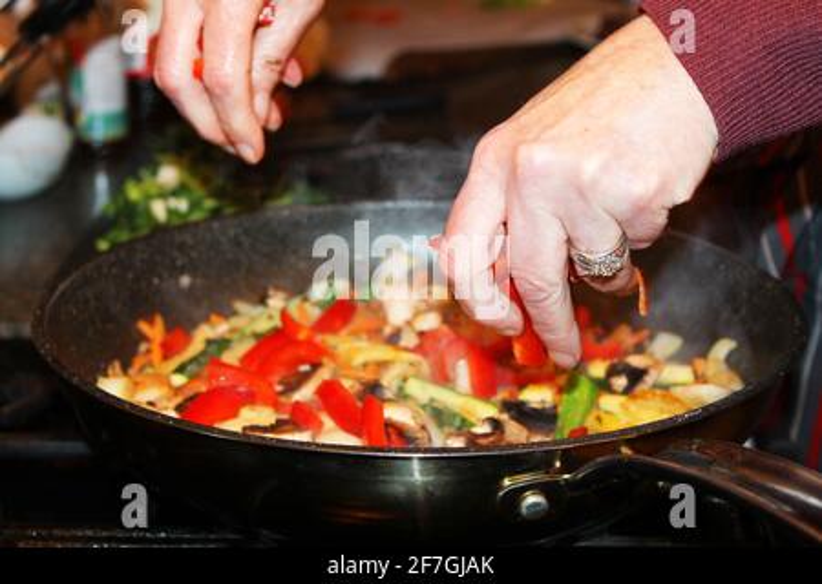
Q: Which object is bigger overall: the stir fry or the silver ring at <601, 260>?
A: the stir fry
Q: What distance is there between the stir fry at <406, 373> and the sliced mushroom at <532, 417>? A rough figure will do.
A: 6 cm
